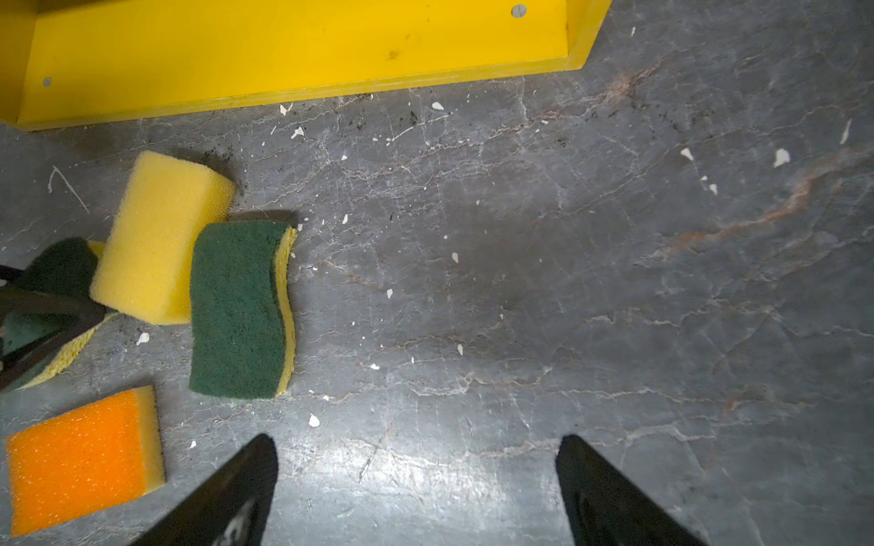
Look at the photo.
The arm must reach the white scratch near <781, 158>, starting from the yellow sponge near <177, 196>; which direction across the image is that, right or left? Answer: right
Suppose the image is rotated so its right edge becomes the top edge. Would the orange sponge near <86, 461> be below or above the white scratch? Answer: below
If a level laser beam moves upward across the image from its bottom, which of the yellow sponge near <177, 196> or the orange sponge near <86, 461> does it cross first? Answer: the orange sponge
Suppose a haze effect is added that grows stronger toward the bottom of the picture; which of the white scratch or the green sponge near <241, 310> looks hazier? Answer: the green sponge
To tow the orange sponge near <86, 461> toward the nearer side edge of the picture, do you pull it left? Answer: yes
If a spotlight crossed the photo starting at the right edge, would it light the yellow sponge near <177, 196> after or before lighting the centre? Answer: after
